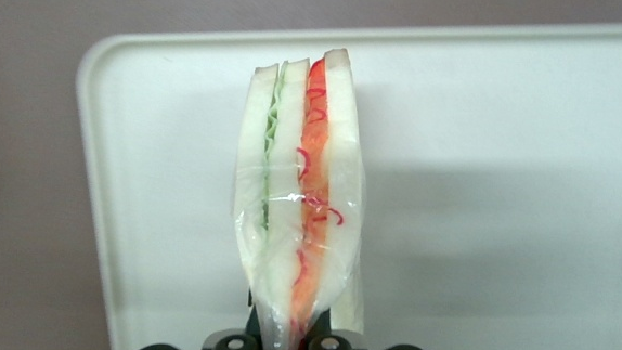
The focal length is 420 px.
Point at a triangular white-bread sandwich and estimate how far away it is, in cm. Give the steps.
Position in the image: (298, 177)
Opposite edges: (234, 208), (362, 208)
Apparent span = 362 - 234 = 128 px
Real span: about 4.7 cm
Depth = focal length * real span / apparent span = 420 * 4.7 / 128 = 15.4 cm
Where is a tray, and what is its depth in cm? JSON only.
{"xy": [515, 255], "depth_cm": 28.2}
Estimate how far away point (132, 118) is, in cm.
27.2
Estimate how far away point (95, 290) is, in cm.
30.1
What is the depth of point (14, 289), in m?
0.303
